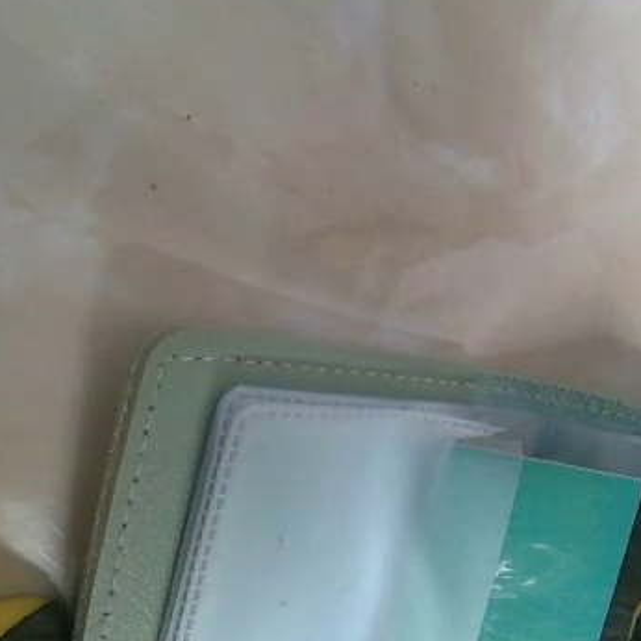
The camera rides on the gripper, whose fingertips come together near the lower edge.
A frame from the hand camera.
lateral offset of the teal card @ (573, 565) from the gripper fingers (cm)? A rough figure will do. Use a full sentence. The TCP must translate sideways to align with the teal card @ (573, 565), by 4 cm to the right.
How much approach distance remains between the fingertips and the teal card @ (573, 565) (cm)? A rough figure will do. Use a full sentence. In the gripper's forward direction, the gap from the tips to the teal card @ (573, 565) measures 3 cm.
